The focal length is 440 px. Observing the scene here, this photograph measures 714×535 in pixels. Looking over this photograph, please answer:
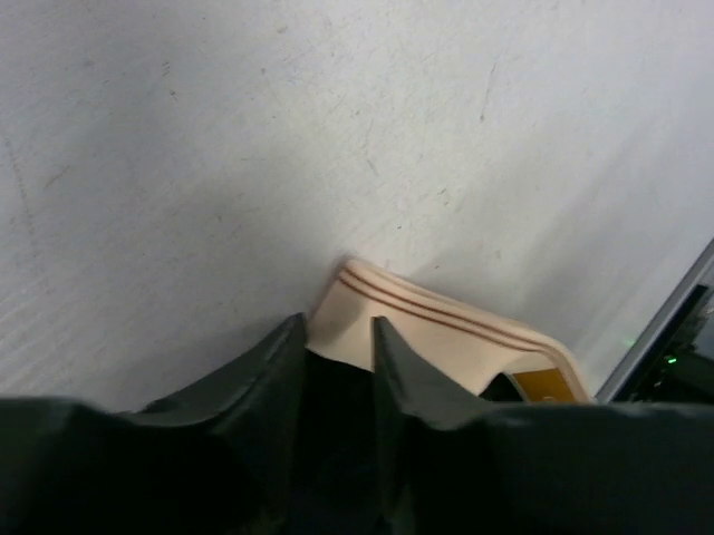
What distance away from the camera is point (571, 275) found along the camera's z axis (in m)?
0.266

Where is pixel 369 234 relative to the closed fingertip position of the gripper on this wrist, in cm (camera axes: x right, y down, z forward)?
(1.0, -3.1, 1.0)

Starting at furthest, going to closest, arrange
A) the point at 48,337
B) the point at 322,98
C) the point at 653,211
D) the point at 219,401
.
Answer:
the point at 653,211, the point at 322,98, the point at 48,337, the point at 219,401

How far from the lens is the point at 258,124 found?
0.401 feet

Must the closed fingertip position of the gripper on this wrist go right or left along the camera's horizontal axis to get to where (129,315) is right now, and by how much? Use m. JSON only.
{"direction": "left", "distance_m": 0.056}

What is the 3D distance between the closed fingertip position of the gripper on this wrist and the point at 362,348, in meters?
0.025

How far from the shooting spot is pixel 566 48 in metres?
0.192

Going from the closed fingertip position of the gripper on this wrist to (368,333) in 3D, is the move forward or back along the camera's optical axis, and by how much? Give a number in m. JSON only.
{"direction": "forward", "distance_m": 0.020}

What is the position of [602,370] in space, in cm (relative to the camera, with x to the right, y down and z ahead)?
(20.4, 8.0, 35.6)

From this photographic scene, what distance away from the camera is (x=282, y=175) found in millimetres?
132

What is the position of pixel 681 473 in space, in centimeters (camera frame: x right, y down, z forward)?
(2.3, 1.4, 3.0)

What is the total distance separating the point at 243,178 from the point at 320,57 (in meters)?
0.042

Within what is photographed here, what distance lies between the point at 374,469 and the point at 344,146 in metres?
0.140

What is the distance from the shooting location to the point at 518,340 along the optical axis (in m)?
0.193

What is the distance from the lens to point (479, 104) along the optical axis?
0.171 metres

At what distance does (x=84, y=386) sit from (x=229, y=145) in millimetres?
76

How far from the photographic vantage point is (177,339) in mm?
129

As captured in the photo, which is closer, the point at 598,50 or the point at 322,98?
the point at 322,98

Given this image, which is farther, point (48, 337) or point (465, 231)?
point (465, 231)

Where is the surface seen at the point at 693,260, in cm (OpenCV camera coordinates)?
(31.7, -1.2, 40.6)

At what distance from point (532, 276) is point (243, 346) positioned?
165 mm

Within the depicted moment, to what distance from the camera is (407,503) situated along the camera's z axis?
0.063 metres

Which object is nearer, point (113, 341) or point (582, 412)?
point (582, 412)

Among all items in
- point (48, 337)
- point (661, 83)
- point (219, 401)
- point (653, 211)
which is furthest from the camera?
point (653, 211)

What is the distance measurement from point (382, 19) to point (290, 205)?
64mm

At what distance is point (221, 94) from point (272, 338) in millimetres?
66

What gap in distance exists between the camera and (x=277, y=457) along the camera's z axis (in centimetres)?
9.5
